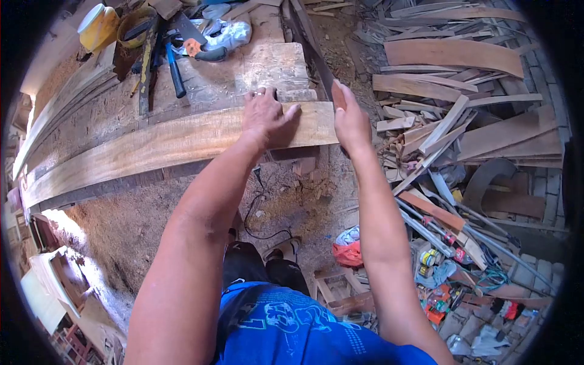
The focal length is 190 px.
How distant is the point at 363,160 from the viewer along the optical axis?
12.93 inches

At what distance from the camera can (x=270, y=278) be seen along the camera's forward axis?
622mm

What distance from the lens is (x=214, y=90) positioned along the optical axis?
0.413 m

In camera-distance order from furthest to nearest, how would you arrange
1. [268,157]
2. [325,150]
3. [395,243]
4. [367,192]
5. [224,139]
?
[325,150] > [268,157] > [224,139] > [367,192] > [395,243]

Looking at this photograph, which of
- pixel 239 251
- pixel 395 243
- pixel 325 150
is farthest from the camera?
pixel 325 150

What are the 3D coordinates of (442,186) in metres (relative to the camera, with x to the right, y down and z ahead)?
(1.223, 0.007, 1.157)

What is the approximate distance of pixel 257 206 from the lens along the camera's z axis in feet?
4.042

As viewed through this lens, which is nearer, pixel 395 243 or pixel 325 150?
pixel 395 243

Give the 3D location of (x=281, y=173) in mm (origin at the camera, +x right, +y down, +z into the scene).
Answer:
(-65, -74, 1195)

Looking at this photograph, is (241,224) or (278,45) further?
(241,224)

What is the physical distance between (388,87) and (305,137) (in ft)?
3.759

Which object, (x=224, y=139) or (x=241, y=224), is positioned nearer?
(x=224, y=139)

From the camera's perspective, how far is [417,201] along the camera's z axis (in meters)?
1.098

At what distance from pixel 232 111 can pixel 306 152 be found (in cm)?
21.1

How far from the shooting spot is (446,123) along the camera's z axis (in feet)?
3.231

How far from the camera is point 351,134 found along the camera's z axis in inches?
13.47

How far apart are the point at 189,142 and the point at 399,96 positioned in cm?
148.0

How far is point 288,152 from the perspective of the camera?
46.5 centimetres

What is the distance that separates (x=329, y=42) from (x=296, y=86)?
3.689 feet

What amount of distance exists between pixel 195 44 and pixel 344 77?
114.5 centimetres

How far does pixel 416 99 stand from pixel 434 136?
34.5 centimetres

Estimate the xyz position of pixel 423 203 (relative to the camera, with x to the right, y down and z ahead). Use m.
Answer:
(0.910, 0.126, 1.053)

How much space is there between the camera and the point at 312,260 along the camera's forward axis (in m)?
1.331
